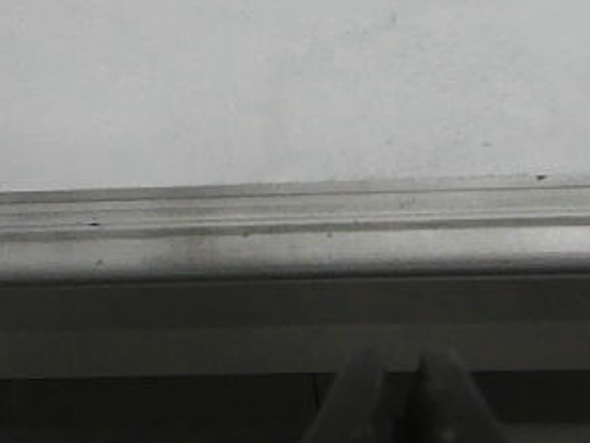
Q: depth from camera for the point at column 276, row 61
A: 224mm
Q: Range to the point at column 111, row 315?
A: 234mm
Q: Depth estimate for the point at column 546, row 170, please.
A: 213mm
